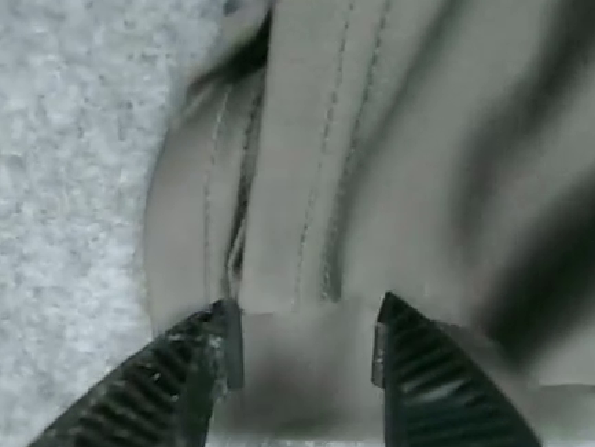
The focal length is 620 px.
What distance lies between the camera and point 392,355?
110 millimetres

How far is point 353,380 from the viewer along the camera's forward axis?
0.460 ft

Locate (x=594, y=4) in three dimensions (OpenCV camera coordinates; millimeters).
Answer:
(52, -39, 114)

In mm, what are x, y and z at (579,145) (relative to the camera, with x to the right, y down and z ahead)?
(53, -15, 120)

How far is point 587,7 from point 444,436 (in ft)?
0.259

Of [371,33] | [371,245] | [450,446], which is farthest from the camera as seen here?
[371,245]

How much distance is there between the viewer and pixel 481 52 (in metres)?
0.118

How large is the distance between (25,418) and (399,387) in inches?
3.66

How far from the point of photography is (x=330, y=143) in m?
0.118

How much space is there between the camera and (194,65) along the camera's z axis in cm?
11.5

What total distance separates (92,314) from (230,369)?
1.33 inches

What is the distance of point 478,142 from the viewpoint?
12.4cm

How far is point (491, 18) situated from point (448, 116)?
0.061ft

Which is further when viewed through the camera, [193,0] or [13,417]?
[13,417]

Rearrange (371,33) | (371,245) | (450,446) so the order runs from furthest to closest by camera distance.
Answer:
(371,245) > (371,33) > (450,446)

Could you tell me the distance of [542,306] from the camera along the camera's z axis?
12.7cm

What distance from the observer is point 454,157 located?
125 millimetres

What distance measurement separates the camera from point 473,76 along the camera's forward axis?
0.119 m

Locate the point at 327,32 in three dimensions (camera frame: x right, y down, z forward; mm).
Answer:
(5, -33, 109)

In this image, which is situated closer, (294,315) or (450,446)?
(450,446)
